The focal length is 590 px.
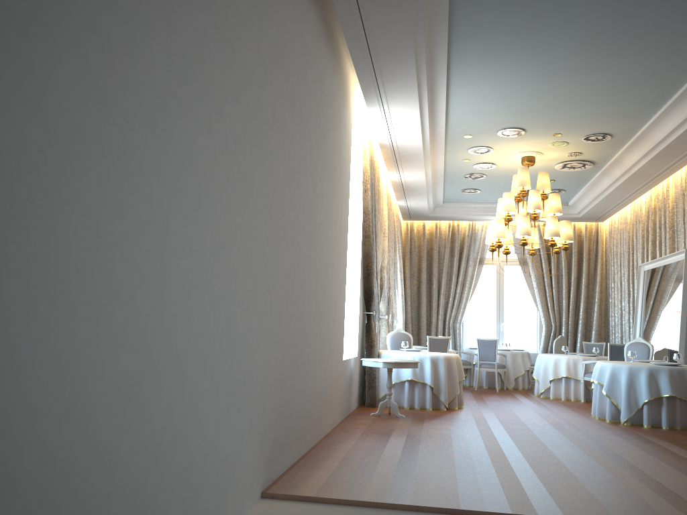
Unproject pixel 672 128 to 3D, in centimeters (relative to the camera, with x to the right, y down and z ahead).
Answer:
(461, -181, 833)

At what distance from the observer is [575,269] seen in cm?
1469

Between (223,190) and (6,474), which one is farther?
(223,190)

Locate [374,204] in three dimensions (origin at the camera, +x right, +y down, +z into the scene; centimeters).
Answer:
(47, -83, 926)

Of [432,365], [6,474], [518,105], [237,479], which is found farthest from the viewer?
[432,365]

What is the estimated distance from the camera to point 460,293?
15.0 metres

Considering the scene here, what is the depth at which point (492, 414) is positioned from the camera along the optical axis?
28.8 ft

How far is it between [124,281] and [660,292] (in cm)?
1035

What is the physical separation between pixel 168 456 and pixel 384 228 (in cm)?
898

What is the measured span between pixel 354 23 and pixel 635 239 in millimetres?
9363

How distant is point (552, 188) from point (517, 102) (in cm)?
509

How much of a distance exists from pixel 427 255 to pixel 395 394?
22.8 ft

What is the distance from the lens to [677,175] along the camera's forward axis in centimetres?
1049

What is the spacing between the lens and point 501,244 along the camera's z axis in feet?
32.7

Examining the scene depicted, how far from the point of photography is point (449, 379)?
9.27 metres

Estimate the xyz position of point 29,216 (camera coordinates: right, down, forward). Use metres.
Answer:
(-0.93, -0.12, 1.77)

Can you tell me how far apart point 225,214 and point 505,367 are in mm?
10670

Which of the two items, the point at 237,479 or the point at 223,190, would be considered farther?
the point at 237,479

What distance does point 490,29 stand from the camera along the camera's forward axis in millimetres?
6206

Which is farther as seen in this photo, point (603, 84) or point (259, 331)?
point (603, 84)

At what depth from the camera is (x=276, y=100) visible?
4336 mm

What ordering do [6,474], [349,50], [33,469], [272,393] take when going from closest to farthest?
[6,474], [33,469], [272,393], [349,50]

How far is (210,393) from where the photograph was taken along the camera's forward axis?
3.20 m
